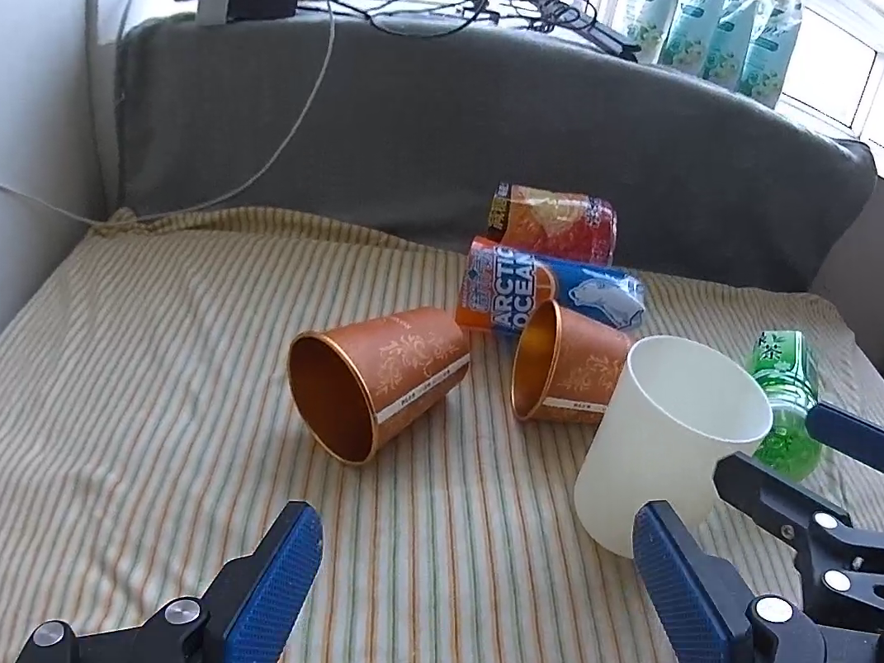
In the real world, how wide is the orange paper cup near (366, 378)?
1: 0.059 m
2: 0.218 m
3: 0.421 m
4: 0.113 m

1

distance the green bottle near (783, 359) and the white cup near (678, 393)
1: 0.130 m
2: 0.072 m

1

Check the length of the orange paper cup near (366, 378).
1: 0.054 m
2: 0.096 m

2

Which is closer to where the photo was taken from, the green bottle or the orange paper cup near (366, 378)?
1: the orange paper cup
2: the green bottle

1

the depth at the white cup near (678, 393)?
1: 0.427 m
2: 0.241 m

2

